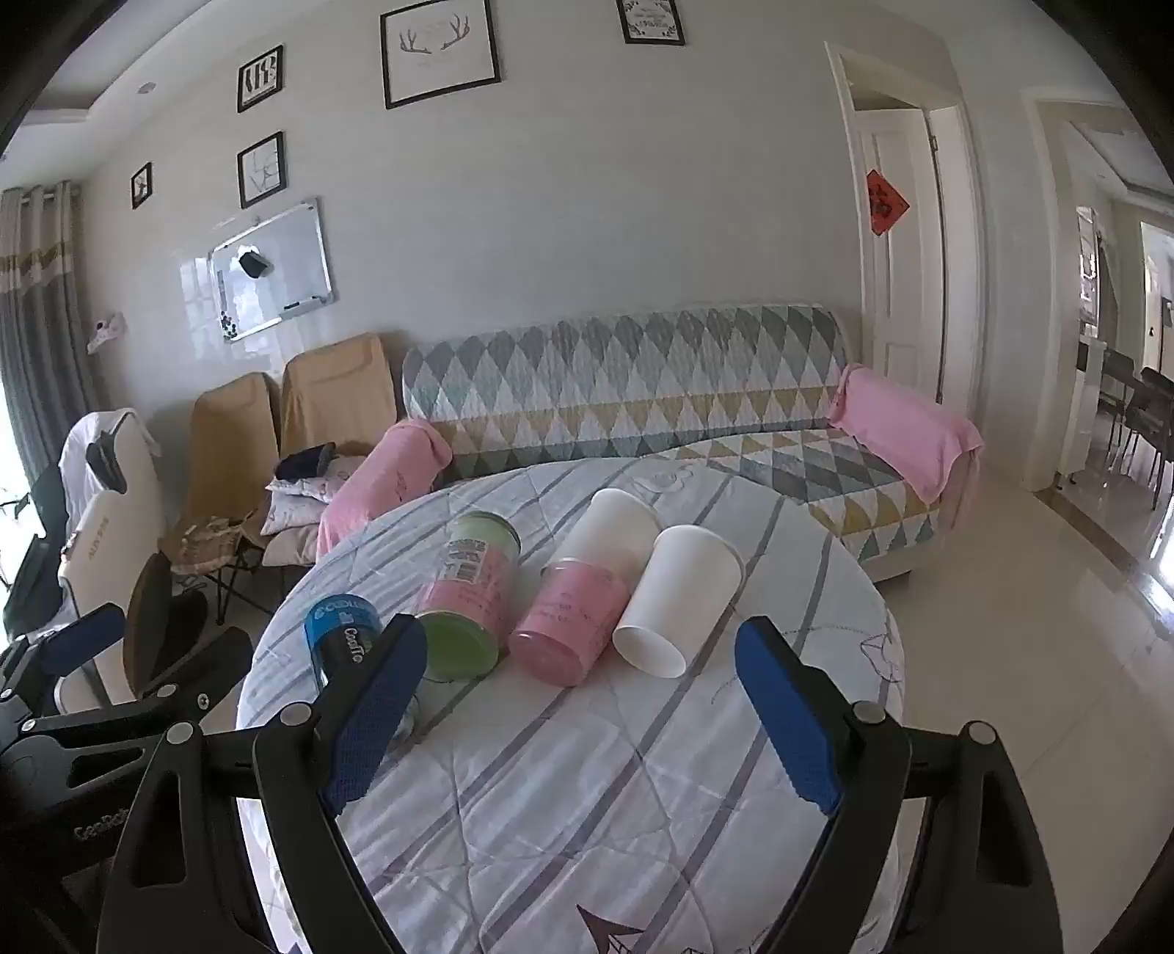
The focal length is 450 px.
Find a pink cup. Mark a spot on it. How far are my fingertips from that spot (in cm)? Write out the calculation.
Where the fingertips would meet: at (583, 627), depth: about 12.9 cm
Pink cup: at (577, 610), depth: about 27.7 cm
Forward = object depth - fingertip depth = 27.7 - 12.9 = 14.8 cm
Right of the fingertips: about -0.3 cm
Down from the fingertips: about 3.1 cm
Distance = sqrt(forward^2 + right^2 + down^2) = sqrt(14.8^2 + (-0.3)^2 + 3.1^2) = 15.1 cm
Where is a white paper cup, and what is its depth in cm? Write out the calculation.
Pixel: (695, 574)
Edge pixels: (648, 673), (713, 532)
Size in the image = sqrt((713 - 648)^2 + (673 - 532)^2) = 155 px
Actual size: about 10.2 cm
Depth = focal length * actual size / size in the image = 450 * 10.2 / 155 = 29.6 cm
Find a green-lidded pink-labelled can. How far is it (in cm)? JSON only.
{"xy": [462, 607], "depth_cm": 27.8}
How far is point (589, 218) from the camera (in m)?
1.33
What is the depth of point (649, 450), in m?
1.44
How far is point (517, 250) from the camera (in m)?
1.37
